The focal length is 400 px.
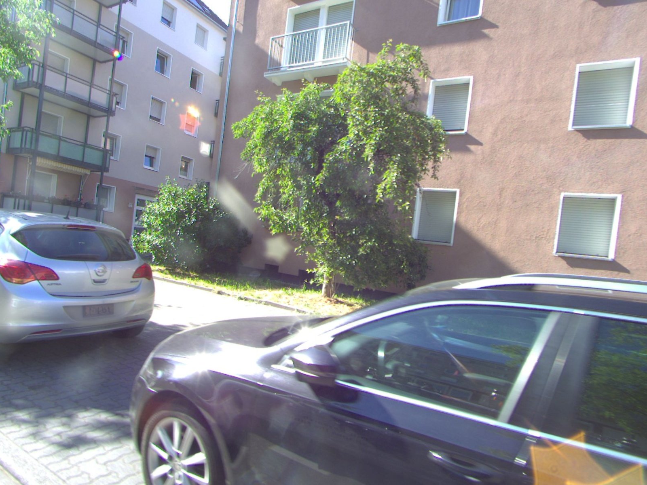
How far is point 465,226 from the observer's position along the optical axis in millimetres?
9941

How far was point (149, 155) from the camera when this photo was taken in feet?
81.0

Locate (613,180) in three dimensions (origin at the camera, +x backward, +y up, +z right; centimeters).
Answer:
(-849, 125, 615)

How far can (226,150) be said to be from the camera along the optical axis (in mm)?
14355

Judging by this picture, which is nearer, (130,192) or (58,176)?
(58,176)

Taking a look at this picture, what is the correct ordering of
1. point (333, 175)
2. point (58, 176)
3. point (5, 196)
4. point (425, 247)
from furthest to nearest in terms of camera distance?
point (58, 176) > point (5, 196) > point (425, 247) > point (333, 175)

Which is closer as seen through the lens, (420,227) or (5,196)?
(420,227)

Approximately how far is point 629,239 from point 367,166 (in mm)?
5648

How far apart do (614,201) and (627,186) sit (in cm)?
43

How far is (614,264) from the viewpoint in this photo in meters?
8.37

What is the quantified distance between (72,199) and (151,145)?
5.59 metres

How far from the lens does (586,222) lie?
8944mm

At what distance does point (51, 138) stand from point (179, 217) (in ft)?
36.4

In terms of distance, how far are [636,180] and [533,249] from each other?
7.64 ft

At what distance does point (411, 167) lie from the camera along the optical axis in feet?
24.5

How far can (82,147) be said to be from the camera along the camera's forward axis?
63.0 ft

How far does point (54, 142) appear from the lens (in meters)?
18.2

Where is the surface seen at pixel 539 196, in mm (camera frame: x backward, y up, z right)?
(-9163, 1003, 4953)

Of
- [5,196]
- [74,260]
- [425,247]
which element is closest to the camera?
[74,260]

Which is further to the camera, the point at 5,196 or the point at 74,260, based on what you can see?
the point at 5,196

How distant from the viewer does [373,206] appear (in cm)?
868

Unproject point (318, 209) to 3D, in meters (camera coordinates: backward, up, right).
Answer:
(-9.51, 0.76, -0.11)

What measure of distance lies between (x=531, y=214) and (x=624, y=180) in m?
1.84
